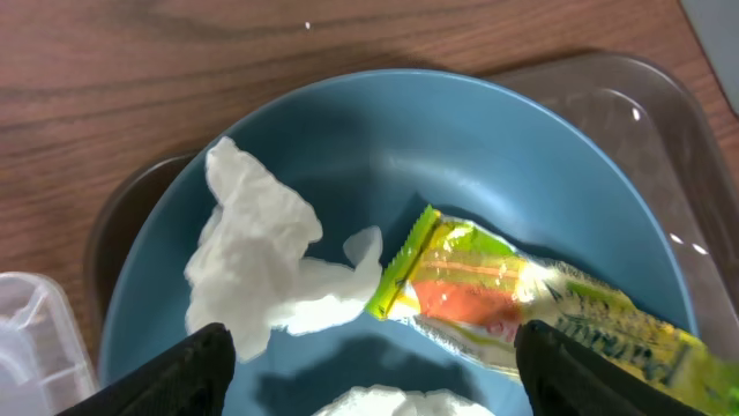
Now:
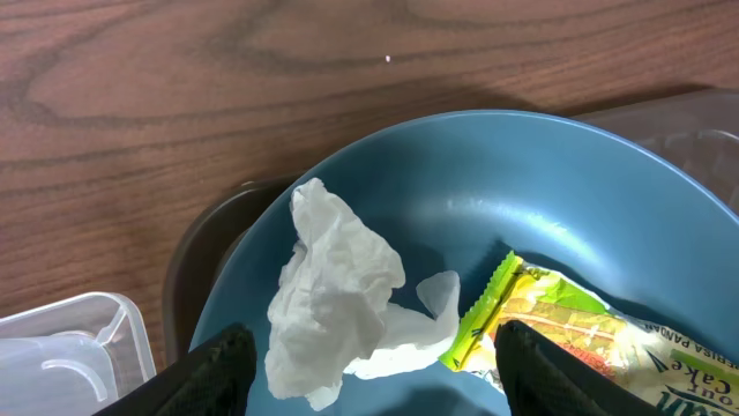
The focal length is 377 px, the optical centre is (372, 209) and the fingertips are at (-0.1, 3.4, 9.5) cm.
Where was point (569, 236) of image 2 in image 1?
[481, 189]
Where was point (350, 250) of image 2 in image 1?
[257, 202]
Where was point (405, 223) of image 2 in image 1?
[331, 184]
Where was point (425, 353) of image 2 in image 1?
[350, 304]
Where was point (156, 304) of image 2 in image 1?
[78, 280]
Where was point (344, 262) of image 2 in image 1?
[249, 212]
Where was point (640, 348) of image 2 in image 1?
[540, 283]
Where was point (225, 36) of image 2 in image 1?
[134, 3]
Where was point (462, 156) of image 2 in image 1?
[377, 116]
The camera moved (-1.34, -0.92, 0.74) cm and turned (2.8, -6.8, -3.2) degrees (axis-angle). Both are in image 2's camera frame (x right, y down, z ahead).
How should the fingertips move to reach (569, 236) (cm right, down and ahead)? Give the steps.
In image 1: (481, 189)
Lens distortion: small
Corrected for the turn = (481, 189) rotated by (-2.8, 6.8, 3.2) degrees = (532, 215)
Parallax in x = 532 - 569 = -37 px
Pixels from centre = 532 - 372 = 160 px
Depth = (focal length · move right - pixels from centre · move ahead) / parallax = (377 · (-1.34) - 160 · 0.74) / (-37) = (-505.18 - 118.4) / (-37) = -623.58 / (-37) = 16.9 cm
Right of the camera = (x - centre x) · depth / focal length = (569 - 372) · 16.9 / 377 = 8.8 cm
Down from the camera = (y - centre y) · depth / focal length = (236 - 209) · 16.9 / 377 = 1.2 cm
Offset = (right, down, depth) - fingertips = (8.8, 1.2, 16.9) - (-0.1, 3.4, 9.5) = (8.9, -2.2, 7.4) cm
Is that point where the fingertips would close? no
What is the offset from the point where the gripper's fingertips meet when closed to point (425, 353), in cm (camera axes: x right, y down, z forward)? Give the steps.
In image 1: (350, 304)
Lens distortion: small
Corrected for the turn = (350, 304) rotated by (-2.8, 6.8, 3.2) degrees = (389, 324)
Parallax in x = 389 - 425 = -36 px
Pixels from centre = 389 - 372 = 17 px
Depth = (focal length · move right - pixels from centre · move ahead) / parallax = (377 · (-1.34) - 17 · 0.74) / (-36) = (-505.18 - 12.58) / (-36) = -517.76 / (-36) = 14.4 cm
Right of the camera = (x - centre x) · depth / focal length = (425 - 372) · 14.4 / 377 = 2.0 cm
Down from the camera = (y - centre y) · depth / focal length = (353 - 209) · 14.4 / 377 = 5.5 cm
Offset = (right, down, depth) - fingertips = (2.0, 5.5, 14.4) - (-0.1, 3.4, 9.5) = (2.1, 2.1, 4.9) cm
Is that point where the fingertips would close? no
